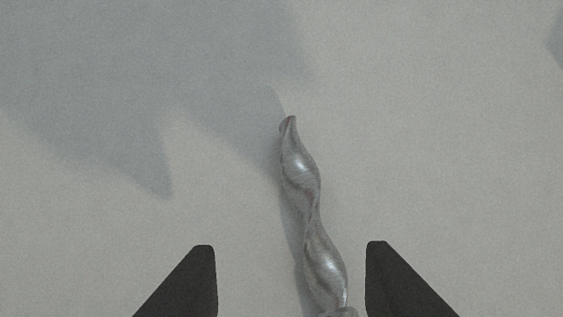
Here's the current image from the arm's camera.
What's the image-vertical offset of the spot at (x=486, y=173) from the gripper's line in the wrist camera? Target offset 0.4 in up.
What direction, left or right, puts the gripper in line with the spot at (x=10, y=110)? The answer is left.
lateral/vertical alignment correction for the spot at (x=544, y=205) Translate 2.9 in right and 0.2 in up.
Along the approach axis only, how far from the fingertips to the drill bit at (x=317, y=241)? Approximately 0.9 in.
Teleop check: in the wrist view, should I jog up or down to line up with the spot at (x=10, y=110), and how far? Looks like 1.0 in up.
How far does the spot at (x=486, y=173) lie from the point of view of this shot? About 5.6 in from the camera.
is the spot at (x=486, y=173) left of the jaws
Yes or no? no
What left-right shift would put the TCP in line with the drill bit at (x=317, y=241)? For the drill bit at (x=317, y=241): 0.3 in right.
